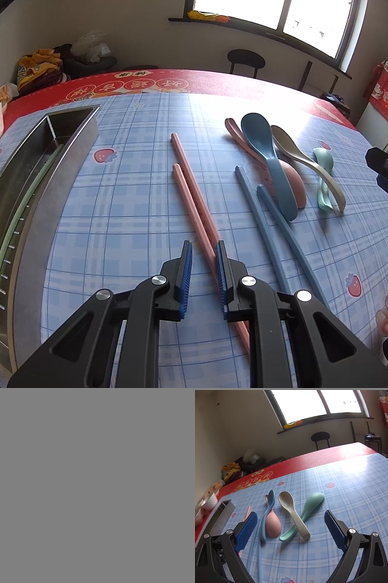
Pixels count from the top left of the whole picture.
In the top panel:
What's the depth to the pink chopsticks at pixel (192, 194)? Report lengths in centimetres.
About 16.2 cm.
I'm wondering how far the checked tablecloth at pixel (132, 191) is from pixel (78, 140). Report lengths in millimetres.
About 81 mm, straight-line.
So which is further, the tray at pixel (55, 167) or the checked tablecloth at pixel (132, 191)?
I'd go with the checked tablecloth.
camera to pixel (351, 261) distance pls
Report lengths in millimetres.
130 mm.
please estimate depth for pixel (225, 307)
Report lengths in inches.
Somewhere near 2.6 in.
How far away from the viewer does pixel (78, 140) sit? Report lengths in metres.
About 0.154 m.
